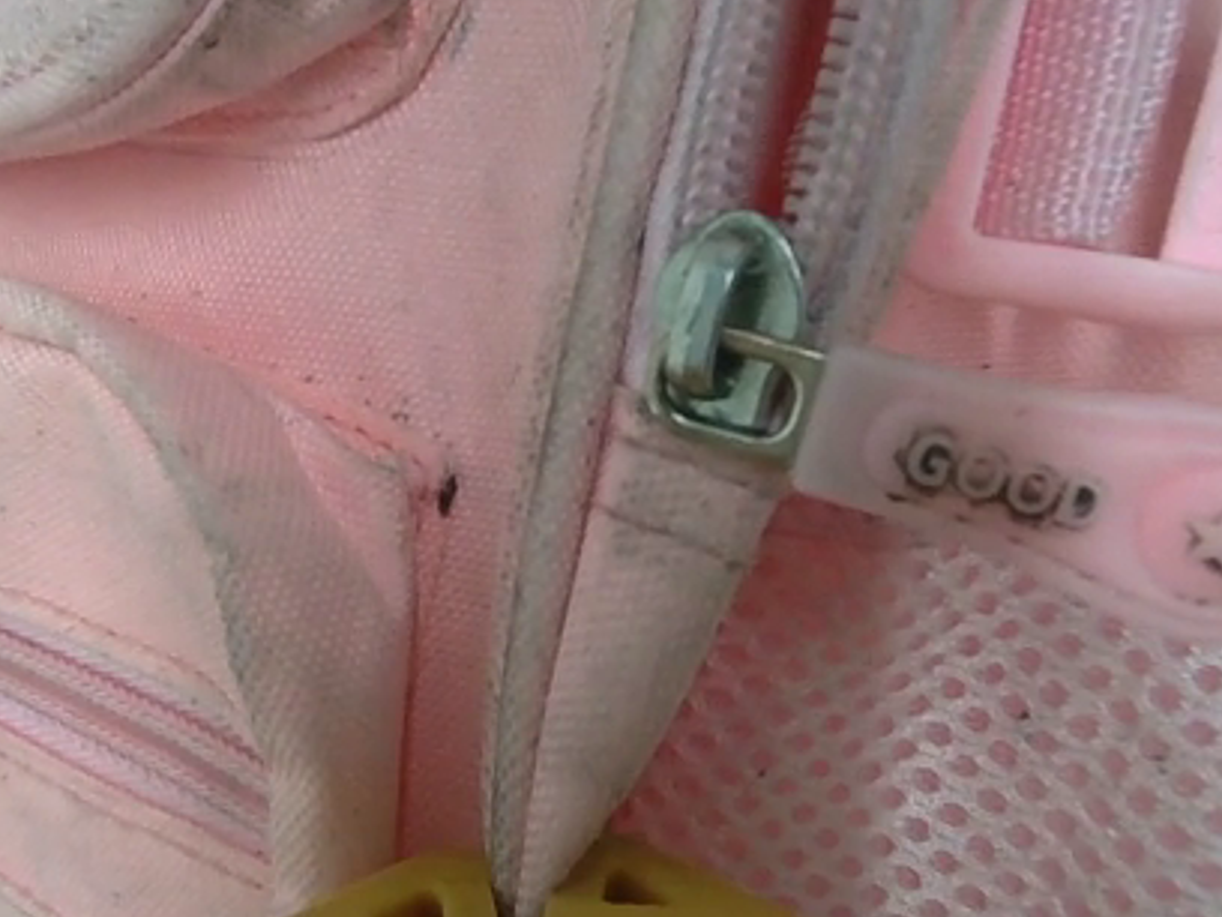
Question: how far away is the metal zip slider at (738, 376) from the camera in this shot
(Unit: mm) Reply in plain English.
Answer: The metal zip slider at (738, 376) sits 75mm from the camera.

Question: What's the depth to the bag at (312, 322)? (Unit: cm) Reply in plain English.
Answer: The bag at (312, 322) has a depth from the camera of 10.7cm.

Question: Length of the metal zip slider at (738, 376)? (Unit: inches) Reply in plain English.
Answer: The physical length of the metal zip slider at (738, 376) comes to roughly 0.6in.

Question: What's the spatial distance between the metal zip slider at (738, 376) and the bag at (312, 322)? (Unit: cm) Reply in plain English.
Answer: From the metal zip slider at (738, 376) to the bag at (312, 322) it is 4.6cm.

